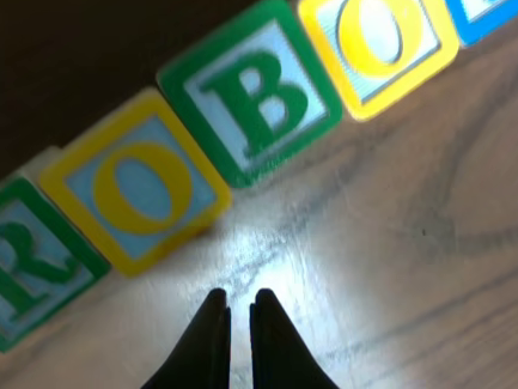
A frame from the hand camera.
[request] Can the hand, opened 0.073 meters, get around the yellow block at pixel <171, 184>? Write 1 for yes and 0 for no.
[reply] 1
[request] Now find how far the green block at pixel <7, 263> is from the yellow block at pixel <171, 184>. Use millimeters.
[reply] 36 millimeters
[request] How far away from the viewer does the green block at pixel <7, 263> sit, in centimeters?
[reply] 7.7 centimeters
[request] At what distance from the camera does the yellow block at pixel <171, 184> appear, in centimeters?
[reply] 8.1 centimeters
